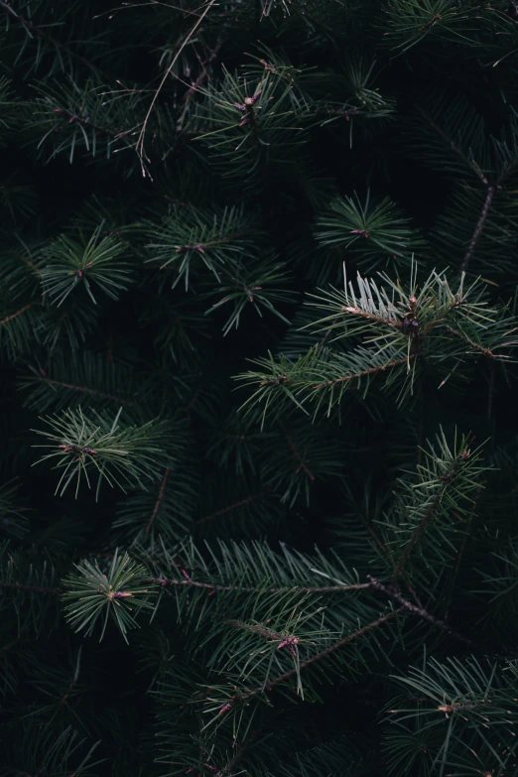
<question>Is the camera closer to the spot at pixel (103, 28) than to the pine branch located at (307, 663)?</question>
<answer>no</answer>
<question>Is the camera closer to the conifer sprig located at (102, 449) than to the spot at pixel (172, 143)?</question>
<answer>yes</answer>
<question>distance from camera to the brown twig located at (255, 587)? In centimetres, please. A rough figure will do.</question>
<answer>The brown twig located at (255, 587) sits about 55 centimetres away.</answer>
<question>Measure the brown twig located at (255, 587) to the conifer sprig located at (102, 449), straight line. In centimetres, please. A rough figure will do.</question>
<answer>Roughly 12 centimetres.</answer>
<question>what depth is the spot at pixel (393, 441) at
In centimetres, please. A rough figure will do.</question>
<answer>Looks like 62 centimetres.</answer>
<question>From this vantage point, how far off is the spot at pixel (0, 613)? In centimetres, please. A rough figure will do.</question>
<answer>Around 59 centimetres.</answer>
